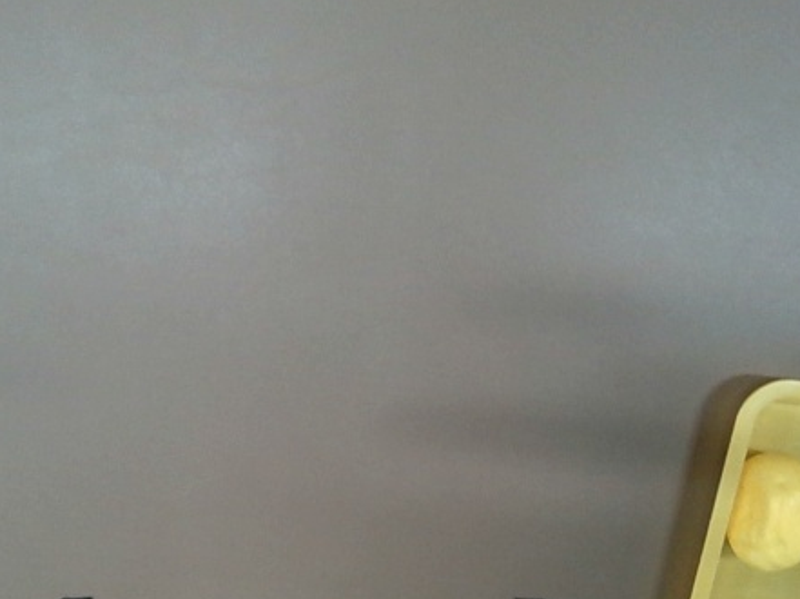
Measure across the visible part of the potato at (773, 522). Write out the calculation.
True size ≈ 8.9 cm
Endpoints: (761, 570), (791, 458)
Apparent size = √((791 - 761)² + (570 - 458)²) = 116 px
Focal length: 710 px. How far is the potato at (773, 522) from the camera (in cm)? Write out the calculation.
Depth = focal length × true size / apparent size = 710 × 8.9 / 116 = 54.5 cm
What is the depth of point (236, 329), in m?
0.558
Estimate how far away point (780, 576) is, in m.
0.578
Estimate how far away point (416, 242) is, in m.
0.538
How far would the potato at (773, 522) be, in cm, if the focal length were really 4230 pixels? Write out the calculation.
Depth = focal length × true size / apparent size = 4230 × 8.9 / 116 = 324.5 cm
